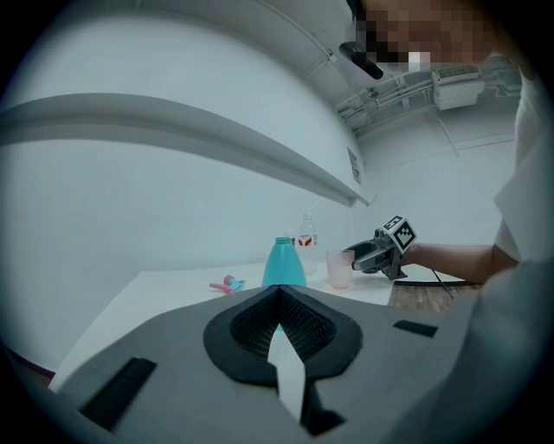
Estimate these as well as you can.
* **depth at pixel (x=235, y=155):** 29.2 inches.
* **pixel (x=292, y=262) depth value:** 7.6 inches.
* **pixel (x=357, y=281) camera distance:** 13.5 inches.
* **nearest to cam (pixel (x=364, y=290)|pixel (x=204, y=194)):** Pixel (x=364, y=290).
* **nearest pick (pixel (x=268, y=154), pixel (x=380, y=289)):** Pixel (x=380, y=289).
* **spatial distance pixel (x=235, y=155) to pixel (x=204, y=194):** 12.6 inches.
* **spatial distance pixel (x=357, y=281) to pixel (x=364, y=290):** 3.0 inches.
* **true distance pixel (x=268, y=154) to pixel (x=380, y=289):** 37.7 inches.
